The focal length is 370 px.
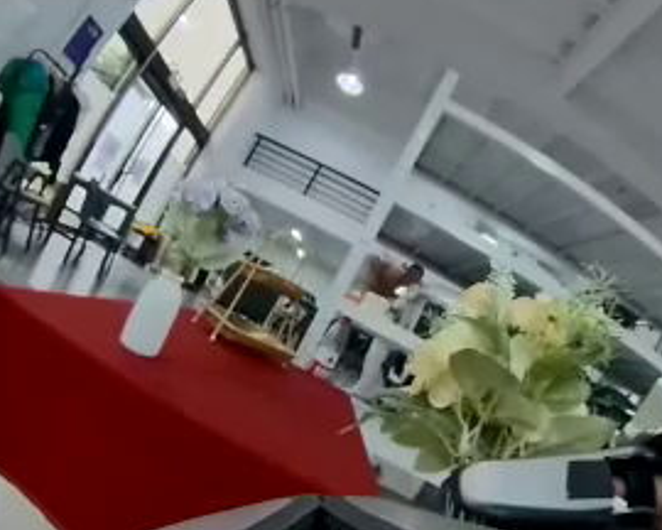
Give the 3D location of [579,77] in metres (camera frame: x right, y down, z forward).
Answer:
(1.366, -1.066, 1.785)

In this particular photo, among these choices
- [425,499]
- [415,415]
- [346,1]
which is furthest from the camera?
[346,1]

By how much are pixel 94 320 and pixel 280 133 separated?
7.16 meters

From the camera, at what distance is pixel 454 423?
22.1 centimetres

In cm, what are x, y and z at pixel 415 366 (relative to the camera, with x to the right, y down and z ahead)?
(5.9, 7.0, 24.8)

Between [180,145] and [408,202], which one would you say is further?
[180,145]

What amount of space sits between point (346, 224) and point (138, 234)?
3595 millimetres

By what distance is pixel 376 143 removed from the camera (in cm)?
709.9

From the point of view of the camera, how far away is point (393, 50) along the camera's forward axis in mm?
5142

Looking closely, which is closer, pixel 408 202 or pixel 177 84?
pixel 408 202

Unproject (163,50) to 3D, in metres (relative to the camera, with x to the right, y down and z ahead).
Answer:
(-2.249, -3.031, 4.575)

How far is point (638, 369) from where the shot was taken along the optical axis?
1.40 m

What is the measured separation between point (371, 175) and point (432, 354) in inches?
275.40

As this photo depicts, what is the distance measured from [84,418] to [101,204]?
345.9 centimetres

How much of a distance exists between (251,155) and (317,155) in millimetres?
1268

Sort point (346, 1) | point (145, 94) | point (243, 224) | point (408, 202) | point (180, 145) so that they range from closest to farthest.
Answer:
point (243, 224)
point (408, 202)
point (346, 1)
point (145, 94)
point (180, 145)

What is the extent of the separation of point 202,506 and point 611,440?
0.41 metres

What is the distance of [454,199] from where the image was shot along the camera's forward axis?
77.04 inches

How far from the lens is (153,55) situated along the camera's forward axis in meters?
4.39

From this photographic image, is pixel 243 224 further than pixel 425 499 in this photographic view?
No

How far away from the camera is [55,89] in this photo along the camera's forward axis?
271.6cm

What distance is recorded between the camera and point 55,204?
3464 mm

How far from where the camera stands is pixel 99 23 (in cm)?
307.6
